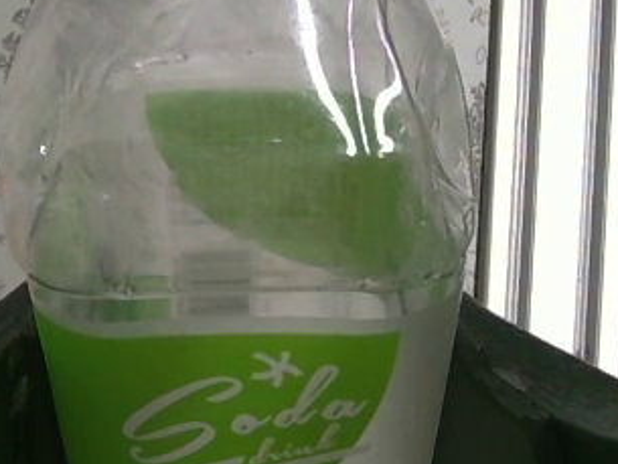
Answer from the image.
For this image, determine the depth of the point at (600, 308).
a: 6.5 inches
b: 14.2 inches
b
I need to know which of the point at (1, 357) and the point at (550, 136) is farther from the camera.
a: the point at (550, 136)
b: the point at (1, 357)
a
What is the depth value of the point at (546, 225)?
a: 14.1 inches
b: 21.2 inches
a
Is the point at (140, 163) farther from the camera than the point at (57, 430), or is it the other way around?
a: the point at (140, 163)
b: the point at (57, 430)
b
